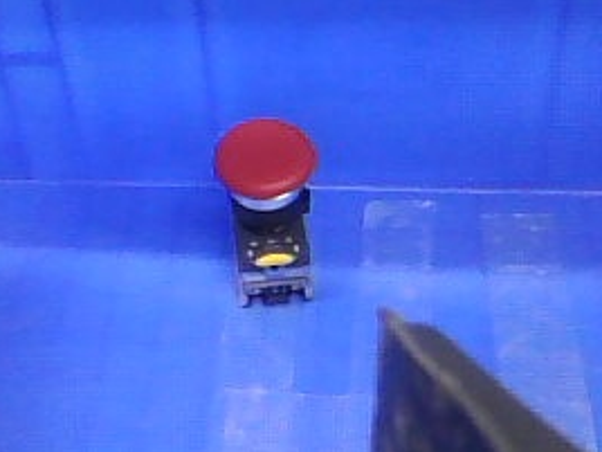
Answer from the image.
How far does the camera sit from point (x=389, y=444)? Measure in centimeters. Just the number.
11.4
please estimate depth for point (x=326, y=302)
Measure in centimeters. Just the number.
44.7
what depth is point (x=122, y=3) at
Measure in centimeters. Just the number.
42.1
Guess how far point (x=131, y=43) is from the lens. Measure in centimeters. Just the number.
43.5
Work out how far point (x=517, y=345) is from the camera's viewpoint. Measure in centimeters. Just the number.
43.1
Is point (x=461, y=41) less than 30 centimeters from the camera?
No.
distance point (x=326, y=302) and point (x=122, y=3)
Measure in centimeters. Just the number.
14.3
